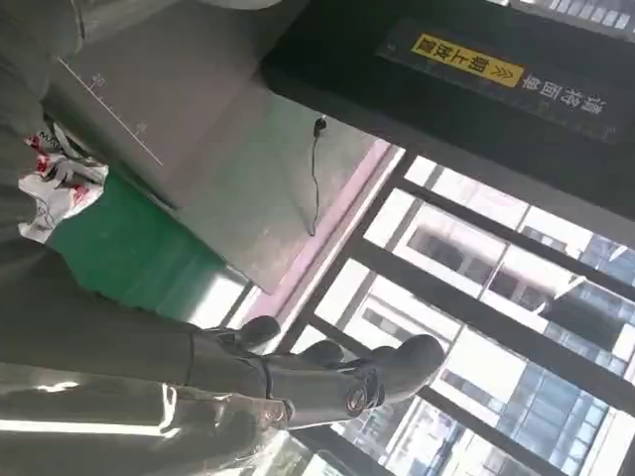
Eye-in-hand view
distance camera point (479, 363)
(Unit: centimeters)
273.9 cm
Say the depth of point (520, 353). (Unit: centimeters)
269.3 cm
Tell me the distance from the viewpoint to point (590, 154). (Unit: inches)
11.8 in
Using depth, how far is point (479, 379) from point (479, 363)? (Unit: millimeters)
100 mm
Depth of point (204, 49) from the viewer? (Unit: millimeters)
336 mm
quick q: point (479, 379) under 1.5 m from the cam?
No
